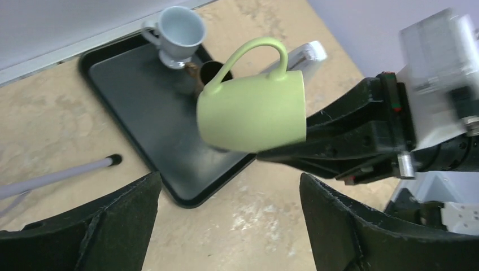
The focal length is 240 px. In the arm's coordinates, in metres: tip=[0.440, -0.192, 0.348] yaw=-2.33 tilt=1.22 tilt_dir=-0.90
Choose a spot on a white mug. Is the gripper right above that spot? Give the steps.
White mug: at (178, 26)
Going straight down, the gripper lands at: (167, 208)
Gap right in the picture ~ -0.026 m, ignoring height (the point only appears right of the landing spot because of the viewpoint)
Gap up in the picture ~ 0.331 m
Picture right, in the arm's axes = (cos(yaw), sin(yaw)) = (cos(-2.33), sin(-2.33)) = (-0.688, -0.725)
Picture up, in the arm's axes = (-sin(yaw), cos(yaw)) = (0.725, -0.688)
Move = gap right * picture right + gap up * picture up = -0.026 * (-0.688, -0.725) + 0.331 * (0.725, -0.688) = (0.258, -0.209) m
Target = tip + move = (0.440, -0.192) + (0.258, -0.209) = (0.698, -0.401) m
Length of the move = sqrt(0.258**2 + (-0.209)**2) = 0.332 m
Lined up (within 0.02 m)? 0.332 >= 0.02, so no
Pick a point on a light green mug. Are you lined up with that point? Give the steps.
Light green mug: at (252, 106)
Going straight down, the gripper lands at: (167, 208)
Gap right in the picture ~ 0.028 m
Gap up in the picture ~ 0.068 m
Picture right, in the arm's axes = (cos(yaw), sin(yaw)) = (cos(-2.33), sin(-2.33)) = (-0.688, -0.725)
Picture up, in the arm's axes = (-sin(yaw), cos(yaw)) = (0.725, -0.688)
Move = gap right * picture right + gap up * picture up = 0.028 * (-0.688, -0.725) + 0.068 * (0.725, -0.688) = (0.030, -0.067) m
Target = tip + move = (0.440, -0.192) + (0.030, -0.067) = (0.470, -0.259) m
Length of the move = sqrt(0.030**2 + (-0.067)**2) = 0.073 m
Lined up (within 0.02 m)? 0.073 >= 0.02, so no
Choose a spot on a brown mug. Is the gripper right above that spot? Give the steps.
Brown mug: at (203, 73)
Going straight down, the gripper lands at: (167, 208)
Gap right in the picture ~ 0.030 m
Gap up in the picture ~ 0.240 m
Picture right, in the arm's axes = (cos(yaw), sin(yaw)) = (cos(-2.33), sin(-2.33)) = (-0.688, -0.725)
Picture up, in the arm's axes = (-sin(yaw), cos(yaw)) = (0.725, -0.688)
Move = gap right * picture right + gap up * picture up = 0.030 * (-0.688, -0.725) + 0.240 * (0.725, -0.688) = (0.153, -0.187) m
Target = tip + move = (0.440, -0.192) + (0.153, -0.187) = (0.593, -0.379) m
Length of the move = sqrt(0.153**2 + (-0.187)**2) = 0.242 m
Lined up (within 0.02 m)? 0.242 >= 0.02, so no
